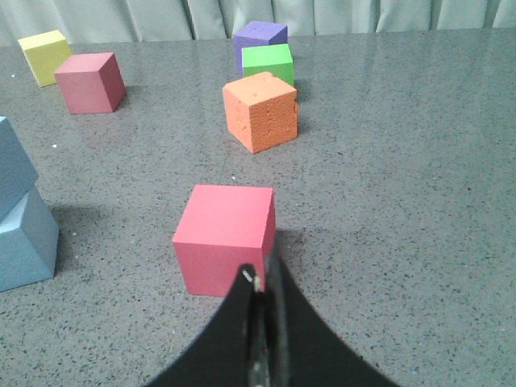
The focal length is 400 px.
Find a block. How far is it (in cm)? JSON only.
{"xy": [226, 229], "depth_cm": 27.2}
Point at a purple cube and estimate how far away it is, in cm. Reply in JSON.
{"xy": [259, 32], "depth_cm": 56.8}
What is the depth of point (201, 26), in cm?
72.4
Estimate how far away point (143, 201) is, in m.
0.395
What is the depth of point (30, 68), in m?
0.688
